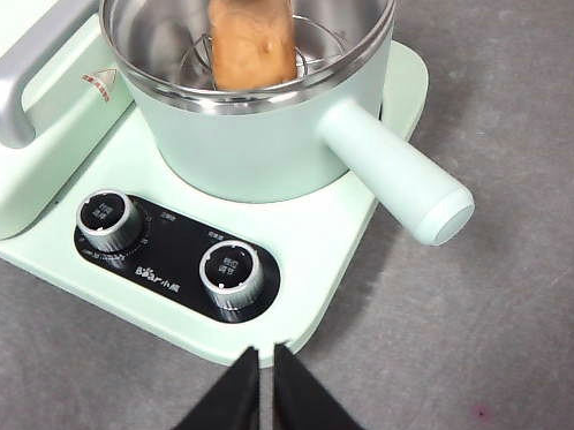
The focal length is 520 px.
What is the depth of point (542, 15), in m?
0.454
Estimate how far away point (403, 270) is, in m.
0.349
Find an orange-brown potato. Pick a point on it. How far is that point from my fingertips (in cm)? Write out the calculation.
Where the fingertips would meet: pixel (268, 363), depth: about 12.3 cm
Orange-brown potato: pixel (252, 40), depth: about 27.3 cm
Forward = object depth - fingertip depth = 27.3 - 12.3 = 15.0 cm
Right of the fingertips: about -0.7 cm
Down from the fingertips: about -13.3 cm
Total distance = sqrt(forward^2 + right^2 + down^2) = sqrt(15.0^2 + (-0.7)^2 + (-13.3)^2) = 20.1 cm
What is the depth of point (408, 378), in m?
0.312
